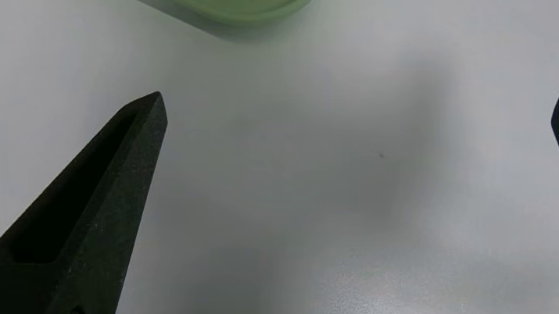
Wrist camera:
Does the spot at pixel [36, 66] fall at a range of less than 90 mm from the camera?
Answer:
No
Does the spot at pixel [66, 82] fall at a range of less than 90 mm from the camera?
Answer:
No
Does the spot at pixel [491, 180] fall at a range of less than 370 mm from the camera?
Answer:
Yes
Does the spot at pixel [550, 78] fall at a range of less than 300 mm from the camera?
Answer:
Yes
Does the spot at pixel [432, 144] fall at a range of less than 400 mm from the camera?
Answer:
Yes
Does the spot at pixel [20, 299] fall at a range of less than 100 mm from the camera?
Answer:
Yes
